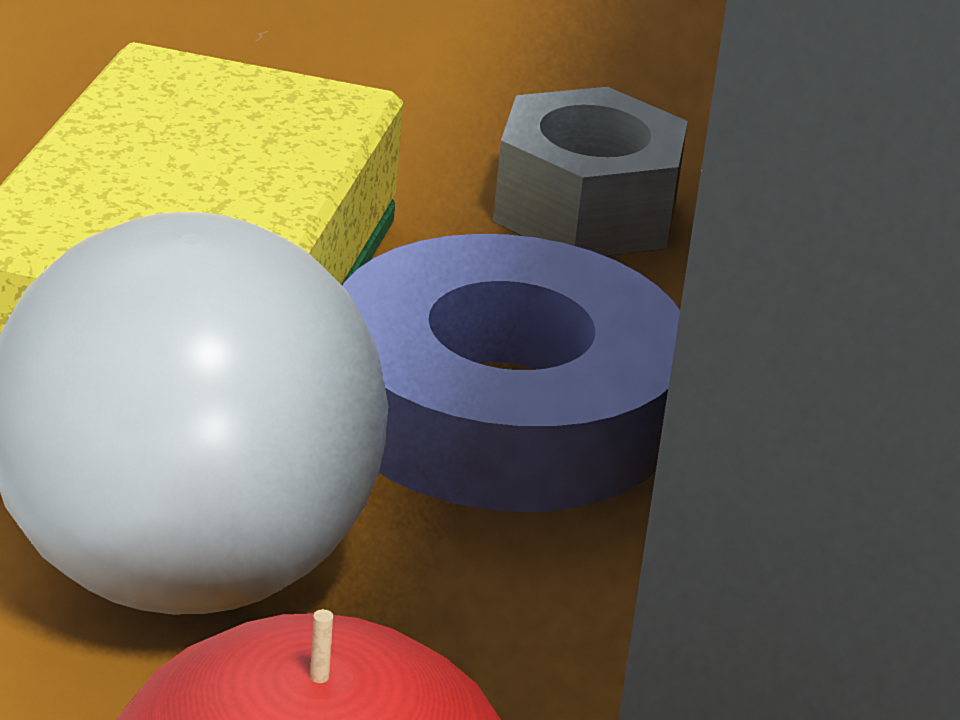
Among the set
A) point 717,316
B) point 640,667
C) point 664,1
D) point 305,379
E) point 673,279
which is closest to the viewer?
point 717,316

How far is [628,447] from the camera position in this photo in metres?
0.459

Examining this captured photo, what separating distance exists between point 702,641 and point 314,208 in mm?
194

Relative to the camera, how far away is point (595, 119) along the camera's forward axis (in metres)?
0.555

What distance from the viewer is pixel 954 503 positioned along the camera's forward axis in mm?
289

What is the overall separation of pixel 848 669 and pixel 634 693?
0.028 meters

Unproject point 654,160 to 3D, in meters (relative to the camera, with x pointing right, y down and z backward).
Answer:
(0.037, -0.043, -0.533)

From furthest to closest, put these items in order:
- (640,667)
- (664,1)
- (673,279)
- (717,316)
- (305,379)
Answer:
(664,1) > (673,279) > (305,379) > (640,667) > (717,316)

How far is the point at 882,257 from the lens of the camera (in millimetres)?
275

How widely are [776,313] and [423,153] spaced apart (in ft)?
0.971

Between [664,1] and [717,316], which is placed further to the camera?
[664,1]

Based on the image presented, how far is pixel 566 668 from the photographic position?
42.0 centimetres

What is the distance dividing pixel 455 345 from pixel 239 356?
0.367ft

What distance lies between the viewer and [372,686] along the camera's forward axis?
325mm

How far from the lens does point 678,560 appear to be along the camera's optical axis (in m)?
0.302

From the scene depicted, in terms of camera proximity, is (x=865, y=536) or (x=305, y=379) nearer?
(x=865, y=536)

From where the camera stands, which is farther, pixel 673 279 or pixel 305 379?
pixel 673 279

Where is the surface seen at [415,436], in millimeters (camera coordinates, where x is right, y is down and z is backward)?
(-12, 14, -453)

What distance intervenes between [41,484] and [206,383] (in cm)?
3.2

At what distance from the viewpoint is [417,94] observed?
595 millimetres

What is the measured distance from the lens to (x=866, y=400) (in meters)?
0.285

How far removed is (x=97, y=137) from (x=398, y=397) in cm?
9.3

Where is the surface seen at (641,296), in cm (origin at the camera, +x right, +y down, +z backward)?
(3.2, -1.2, -48.8)
